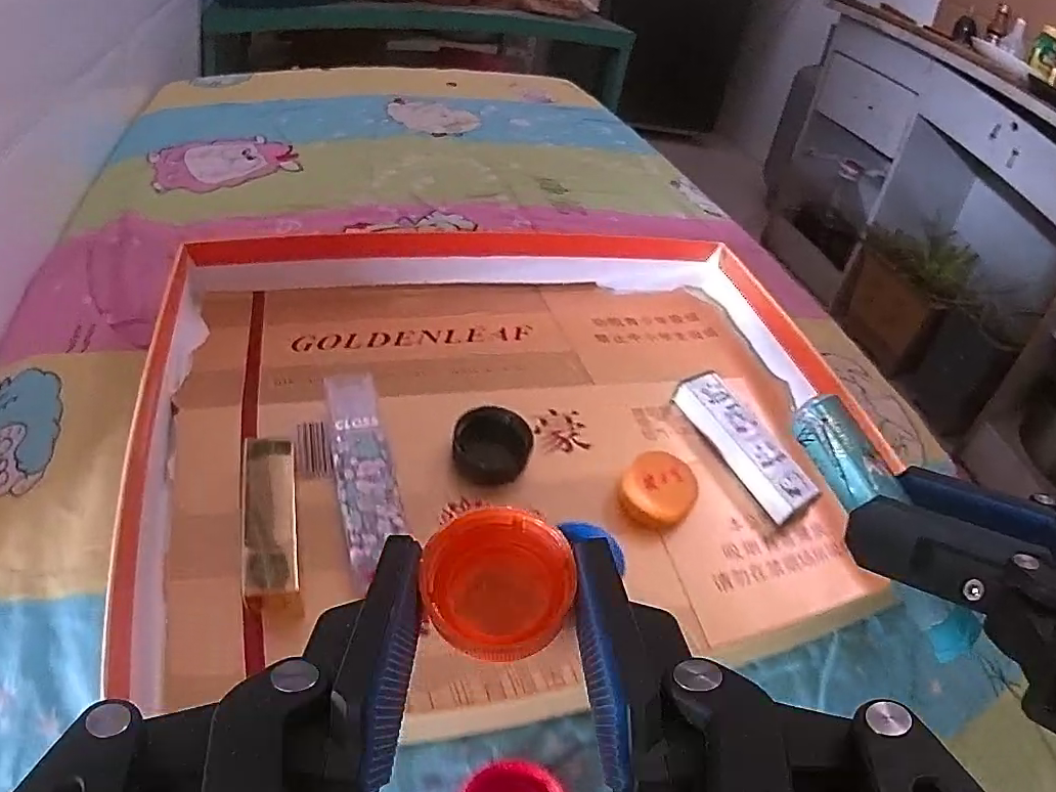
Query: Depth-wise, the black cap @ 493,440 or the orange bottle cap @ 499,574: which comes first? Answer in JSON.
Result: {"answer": "orange bottle cap"}
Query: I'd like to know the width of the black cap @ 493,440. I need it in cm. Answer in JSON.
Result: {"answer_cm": 3.0}
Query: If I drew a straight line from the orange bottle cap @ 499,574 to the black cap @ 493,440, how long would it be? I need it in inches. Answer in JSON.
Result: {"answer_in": 4.7}
